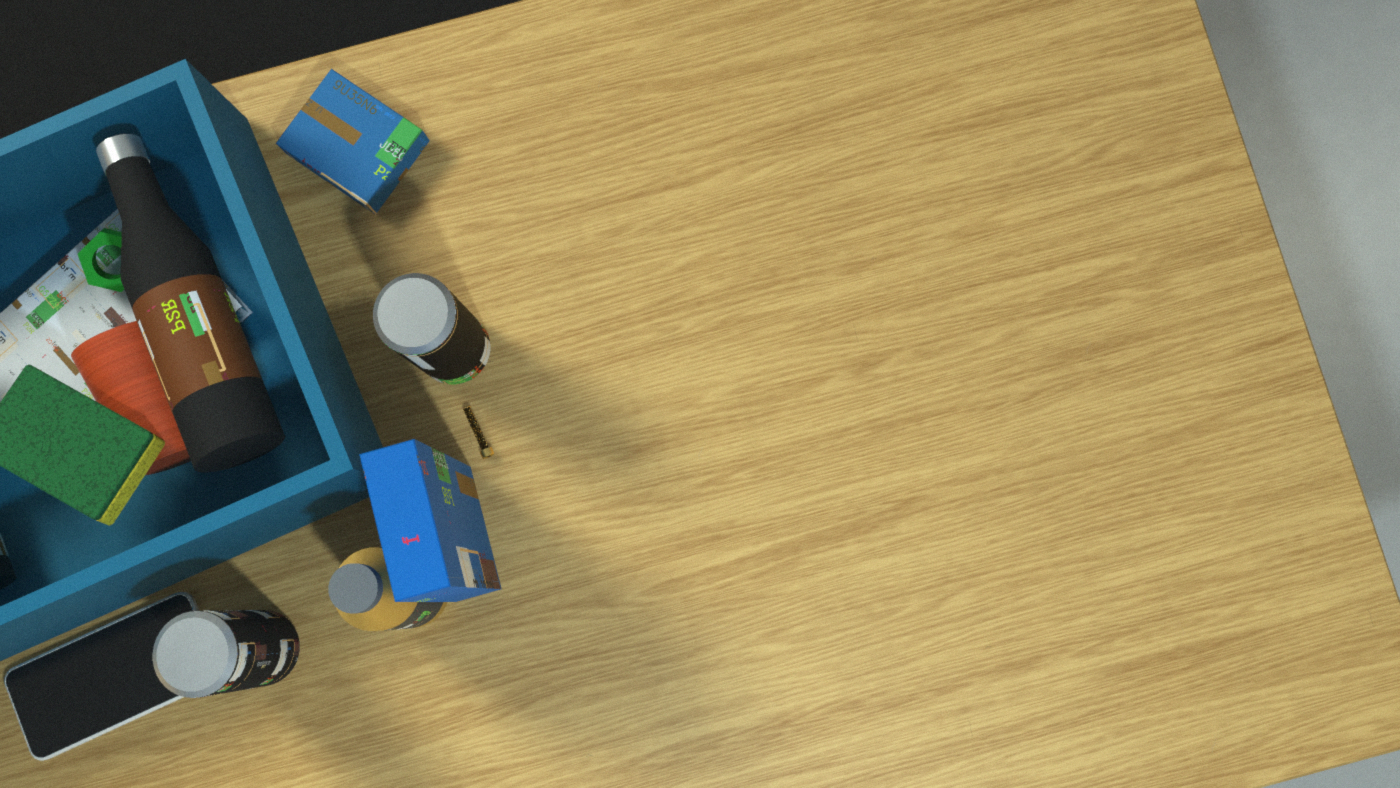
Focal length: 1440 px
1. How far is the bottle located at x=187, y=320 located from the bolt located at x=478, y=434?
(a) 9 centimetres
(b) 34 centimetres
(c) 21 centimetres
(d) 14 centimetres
c
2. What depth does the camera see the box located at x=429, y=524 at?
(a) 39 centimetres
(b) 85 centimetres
b
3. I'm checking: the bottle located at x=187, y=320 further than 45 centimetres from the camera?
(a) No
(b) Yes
b
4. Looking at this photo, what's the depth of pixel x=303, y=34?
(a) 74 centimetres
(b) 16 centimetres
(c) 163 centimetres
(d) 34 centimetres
c
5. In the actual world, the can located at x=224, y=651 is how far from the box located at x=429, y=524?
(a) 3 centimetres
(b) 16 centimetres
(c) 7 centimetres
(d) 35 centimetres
b
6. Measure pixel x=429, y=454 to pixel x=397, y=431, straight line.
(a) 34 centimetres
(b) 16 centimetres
b
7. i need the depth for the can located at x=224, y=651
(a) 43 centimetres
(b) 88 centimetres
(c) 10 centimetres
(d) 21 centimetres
b
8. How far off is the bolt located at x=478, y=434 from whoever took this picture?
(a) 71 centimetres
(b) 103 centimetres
b
